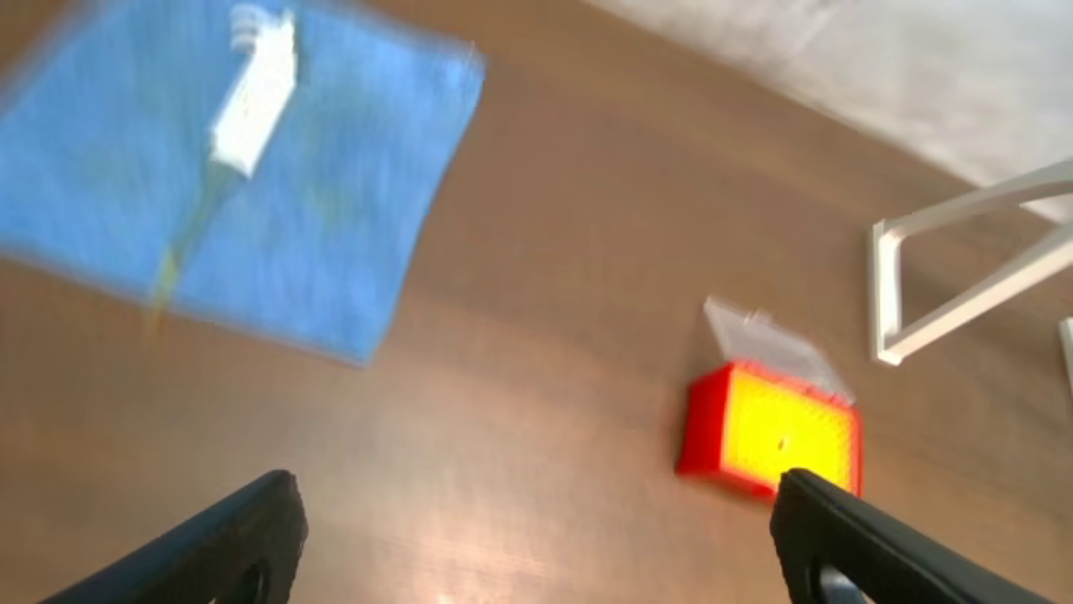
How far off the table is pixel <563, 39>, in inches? 0.0 inches
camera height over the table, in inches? 15.3 inches
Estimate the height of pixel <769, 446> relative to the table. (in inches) 2.2 inches
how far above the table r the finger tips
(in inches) 11.5 inches
